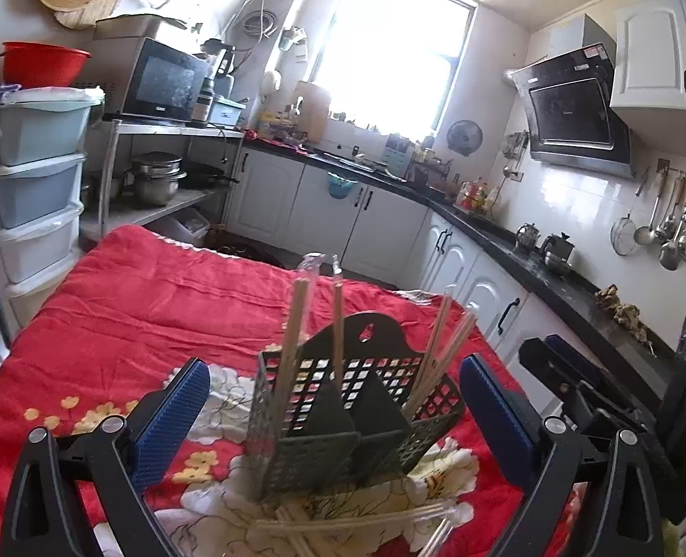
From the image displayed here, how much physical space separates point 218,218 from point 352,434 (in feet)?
6.335

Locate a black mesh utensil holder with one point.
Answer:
[355,410]

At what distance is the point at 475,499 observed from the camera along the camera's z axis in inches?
10.35

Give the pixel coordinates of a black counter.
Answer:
(505, 240)

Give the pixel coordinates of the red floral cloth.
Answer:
(141, 320)

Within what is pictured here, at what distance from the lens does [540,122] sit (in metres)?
1.385

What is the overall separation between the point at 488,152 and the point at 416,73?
88.8 centimetres

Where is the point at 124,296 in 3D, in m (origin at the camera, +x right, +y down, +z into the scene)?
(-0.311, 0.026, 0.358)

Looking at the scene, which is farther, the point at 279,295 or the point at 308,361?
the point at 279,295

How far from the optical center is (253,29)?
4.942ft

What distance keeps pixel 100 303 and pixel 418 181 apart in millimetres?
2240

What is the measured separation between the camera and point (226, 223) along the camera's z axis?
1.950 metres

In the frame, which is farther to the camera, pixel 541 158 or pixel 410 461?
pixel 541 158

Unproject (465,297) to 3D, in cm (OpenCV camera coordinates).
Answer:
(48.8, 7.7, 115.5)

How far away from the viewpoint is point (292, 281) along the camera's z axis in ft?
1.920

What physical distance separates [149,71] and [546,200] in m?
2.005

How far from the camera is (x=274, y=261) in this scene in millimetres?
2010

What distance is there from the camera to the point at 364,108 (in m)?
2.223

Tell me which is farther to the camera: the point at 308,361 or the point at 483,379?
the point at 308,361

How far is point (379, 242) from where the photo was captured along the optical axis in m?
1.994
